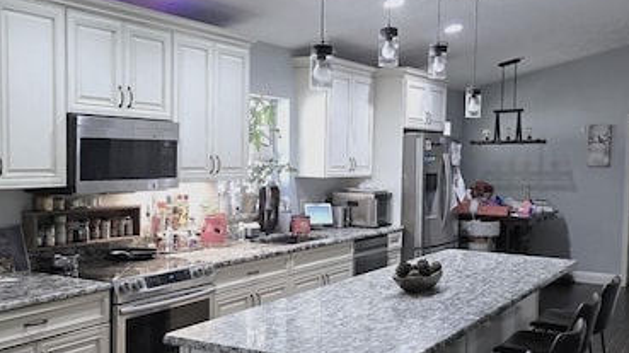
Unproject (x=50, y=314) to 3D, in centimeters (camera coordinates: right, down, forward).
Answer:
(-115, 60, 323)

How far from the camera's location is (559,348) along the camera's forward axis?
8.90 feet

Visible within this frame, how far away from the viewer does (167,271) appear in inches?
149

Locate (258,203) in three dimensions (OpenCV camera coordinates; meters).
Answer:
(-0.43, 0.21, 5.59)

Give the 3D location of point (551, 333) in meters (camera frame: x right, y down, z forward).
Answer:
(1.26, 0.83, 3.73)

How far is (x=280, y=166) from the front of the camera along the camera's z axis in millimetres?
5784

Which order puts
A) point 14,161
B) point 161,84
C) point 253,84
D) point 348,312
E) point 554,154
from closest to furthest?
point 348,312 → point 14,161 → point 161,84 → point 253,84 → point 554,154

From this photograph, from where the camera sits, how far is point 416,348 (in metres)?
2.33

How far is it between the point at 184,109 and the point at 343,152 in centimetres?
194

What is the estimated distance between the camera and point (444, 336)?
2.47 metres

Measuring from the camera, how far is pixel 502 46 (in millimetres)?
7082

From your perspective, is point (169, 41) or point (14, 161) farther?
point (169, 41)

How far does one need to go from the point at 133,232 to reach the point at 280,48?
2.02 m

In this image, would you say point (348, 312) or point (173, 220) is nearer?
point (348, 312)

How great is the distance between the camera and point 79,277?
364 centimetres

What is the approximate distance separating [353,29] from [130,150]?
2.31 metres

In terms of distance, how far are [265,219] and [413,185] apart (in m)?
1.57

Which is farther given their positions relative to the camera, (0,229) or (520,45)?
(520,45)

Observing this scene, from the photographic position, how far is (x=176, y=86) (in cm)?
437

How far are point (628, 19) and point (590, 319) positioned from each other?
447 cm

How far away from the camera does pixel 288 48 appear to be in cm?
585

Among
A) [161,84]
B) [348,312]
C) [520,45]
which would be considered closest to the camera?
[348,312]

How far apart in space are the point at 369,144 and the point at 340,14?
1534 mm
